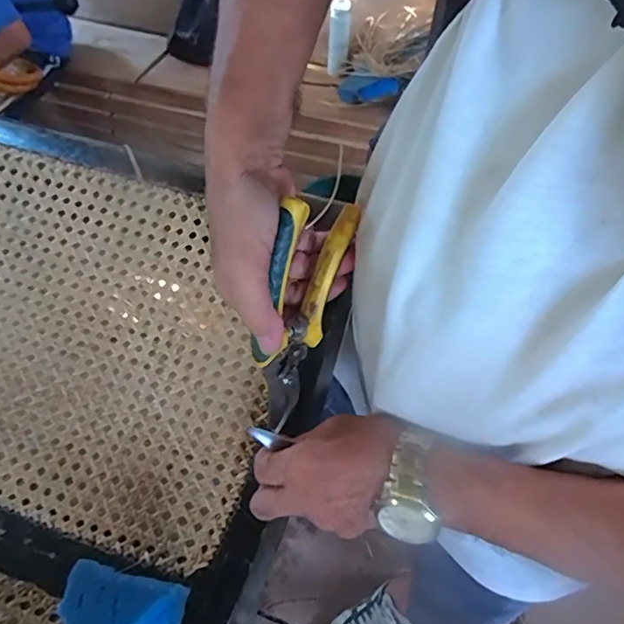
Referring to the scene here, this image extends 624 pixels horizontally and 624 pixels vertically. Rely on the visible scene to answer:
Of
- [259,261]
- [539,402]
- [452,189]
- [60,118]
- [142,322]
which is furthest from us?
[60,118]

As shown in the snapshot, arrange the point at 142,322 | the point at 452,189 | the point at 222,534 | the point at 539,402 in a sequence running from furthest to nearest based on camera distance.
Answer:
the point at 142,322
the point at 222,534
the point at 539,402
the point at 452,189

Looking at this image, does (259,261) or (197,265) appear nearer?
(259,261)

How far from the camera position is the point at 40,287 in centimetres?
46.9

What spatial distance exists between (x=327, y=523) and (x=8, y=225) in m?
0.392

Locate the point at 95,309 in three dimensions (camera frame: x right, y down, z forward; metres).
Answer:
(-0.190, 0.000, 0.459)

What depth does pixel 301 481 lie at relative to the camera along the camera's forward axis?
343mm

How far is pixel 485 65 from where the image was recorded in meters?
0.208

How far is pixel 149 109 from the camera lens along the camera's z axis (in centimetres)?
185.8

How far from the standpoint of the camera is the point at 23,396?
44.5cm

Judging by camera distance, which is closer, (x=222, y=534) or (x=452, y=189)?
(x=452, y=189)

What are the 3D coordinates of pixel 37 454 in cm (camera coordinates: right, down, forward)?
(-23.0, 12.0, 43.0)

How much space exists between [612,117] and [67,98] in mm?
1963

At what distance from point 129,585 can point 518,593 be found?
1.048ft

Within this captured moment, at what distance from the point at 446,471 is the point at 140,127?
1.824 metres

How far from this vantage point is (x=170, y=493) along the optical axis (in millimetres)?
417

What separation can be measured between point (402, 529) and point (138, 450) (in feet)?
0.749

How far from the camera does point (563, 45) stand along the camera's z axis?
18.4 cm

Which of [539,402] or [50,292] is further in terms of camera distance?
[50,292]

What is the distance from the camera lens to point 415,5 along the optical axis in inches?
66.06

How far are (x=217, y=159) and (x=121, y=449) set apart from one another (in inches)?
9.98

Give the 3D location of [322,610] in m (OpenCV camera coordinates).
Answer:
(0.023, 0.635, 1.053)

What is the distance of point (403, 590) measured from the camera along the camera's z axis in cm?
98.9
